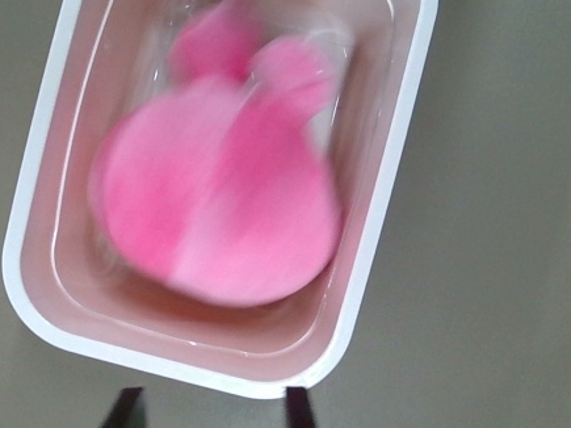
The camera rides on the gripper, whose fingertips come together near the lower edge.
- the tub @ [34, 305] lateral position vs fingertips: left by 12.5 cm
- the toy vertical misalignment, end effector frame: up by 5.3 cm
